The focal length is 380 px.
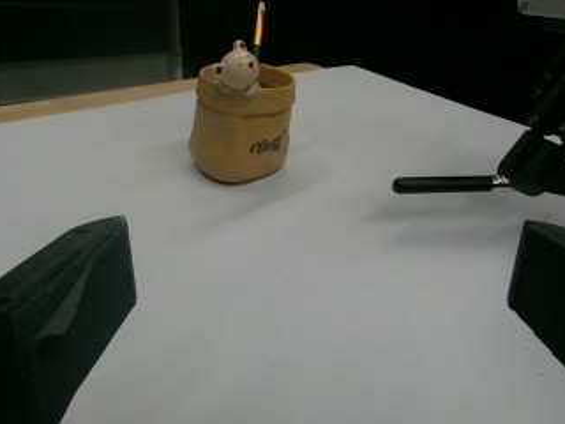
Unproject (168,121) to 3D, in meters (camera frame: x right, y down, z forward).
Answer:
(-0.119, -0.095, 0.402)

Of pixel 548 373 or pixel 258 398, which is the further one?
pixel 548 373

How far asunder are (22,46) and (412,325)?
1.701 meters

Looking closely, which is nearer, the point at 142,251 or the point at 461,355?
the point at 461,355

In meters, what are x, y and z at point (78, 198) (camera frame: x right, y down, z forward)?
(-0.147, -0.009, 0.275)

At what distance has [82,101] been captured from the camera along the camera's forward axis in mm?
466

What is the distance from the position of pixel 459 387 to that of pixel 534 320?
0.404ft

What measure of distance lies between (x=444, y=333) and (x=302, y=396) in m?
0.091

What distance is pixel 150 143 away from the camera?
35.6 centimetres

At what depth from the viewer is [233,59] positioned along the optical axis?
0.255m

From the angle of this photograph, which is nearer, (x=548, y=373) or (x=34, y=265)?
(x=34, y=265)

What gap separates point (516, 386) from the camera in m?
0.190

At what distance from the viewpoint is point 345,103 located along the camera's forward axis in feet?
1.670

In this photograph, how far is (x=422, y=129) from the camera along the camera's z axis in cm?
46.1

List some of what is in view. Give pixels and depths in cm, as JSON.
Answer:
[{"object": "cup", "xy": [241, 124], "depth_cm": 28.3}]

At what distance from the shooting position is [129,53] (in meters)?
1.645

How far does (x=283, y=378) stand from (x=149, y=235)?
0.129 m

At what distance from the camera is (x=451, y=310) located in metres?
0.227
